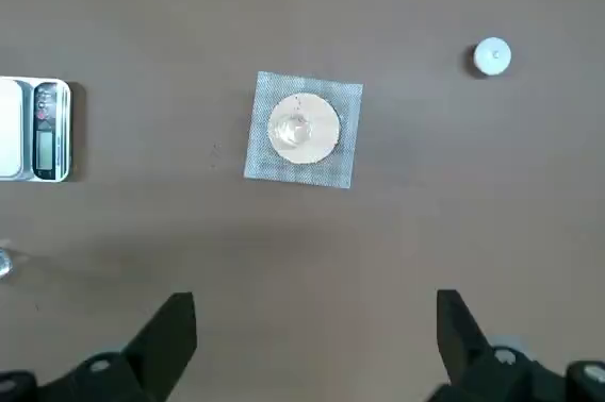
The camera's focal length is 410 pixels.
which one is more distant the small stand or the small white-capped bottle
the small white-capped bottle
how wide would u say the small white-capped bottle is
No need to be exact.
about 52 mm
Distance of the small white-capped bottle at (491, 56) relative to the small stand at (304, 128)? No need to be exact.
about 292 mm
